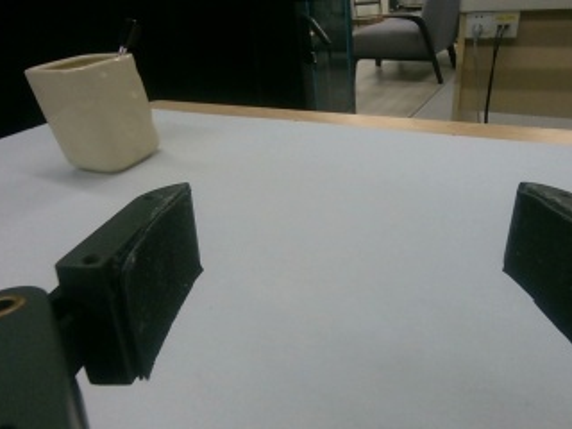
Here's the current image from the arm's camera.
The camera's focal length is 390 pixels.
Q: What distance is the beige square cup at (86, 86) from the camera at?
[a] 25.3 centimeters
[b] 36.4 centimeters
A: b
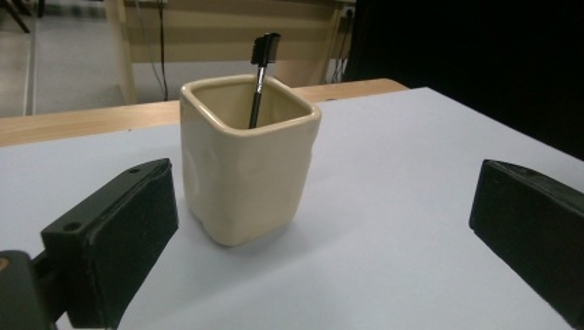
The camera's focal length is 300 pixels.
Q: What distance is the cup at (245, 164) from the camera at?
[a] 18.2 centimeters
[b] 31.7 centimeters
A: a
